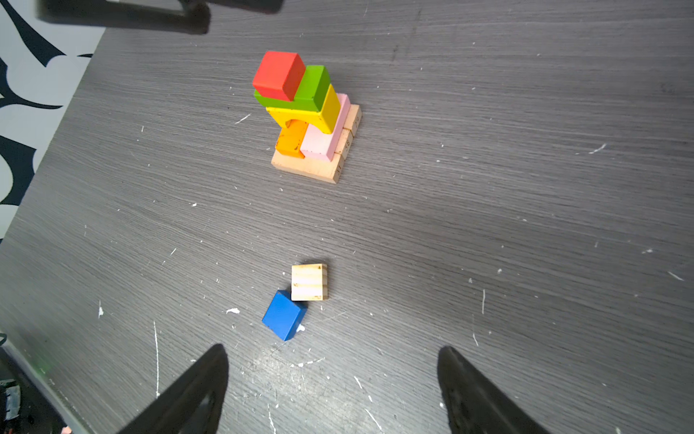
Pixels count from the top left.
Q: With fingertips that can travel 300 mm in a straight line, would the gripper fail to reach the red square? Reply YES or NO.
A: NO
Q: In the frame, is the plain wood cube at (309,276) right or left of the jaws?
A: Left
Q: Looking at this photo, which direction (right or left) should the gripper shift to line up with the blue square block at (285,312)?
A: Left
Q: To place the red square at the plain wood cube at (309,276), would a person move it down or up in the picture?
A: Down
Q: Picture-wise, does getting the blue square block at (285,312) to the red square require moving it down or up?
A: Up
